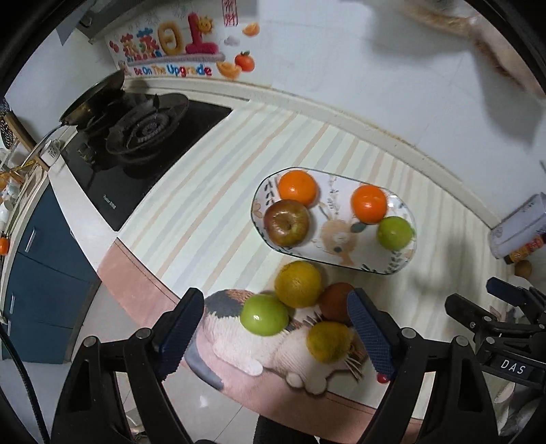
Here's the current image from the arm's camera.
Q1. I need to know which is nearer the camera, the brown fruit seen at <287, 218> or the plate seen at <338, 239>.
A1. The brown fruit.

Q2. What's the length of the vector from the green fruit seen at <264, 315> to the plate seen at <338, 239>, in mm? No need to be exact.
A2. 163mm.

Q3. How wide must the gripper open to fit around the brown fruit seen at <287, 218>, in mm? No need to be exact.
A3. 58mm.

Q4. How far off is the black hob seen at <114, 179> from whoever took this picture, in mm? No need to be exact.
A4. 383mm.

